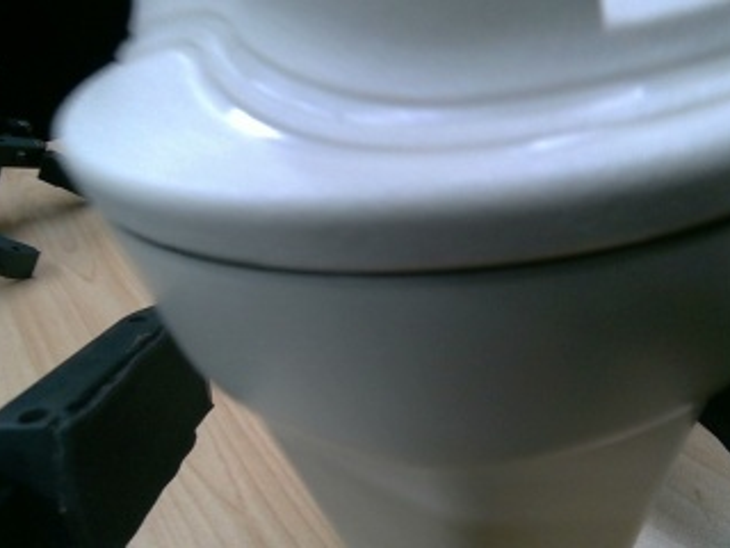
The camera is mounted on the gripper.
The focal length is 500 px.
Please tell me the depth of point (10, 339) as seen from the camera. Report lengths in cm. 26.7
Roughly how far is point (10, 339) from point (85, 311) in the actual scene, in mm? 37
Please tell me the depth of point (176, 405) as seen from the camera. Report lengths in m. 0.076
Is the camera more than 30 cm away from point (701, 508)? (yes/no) no
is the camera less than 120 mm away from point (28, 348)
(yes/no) no
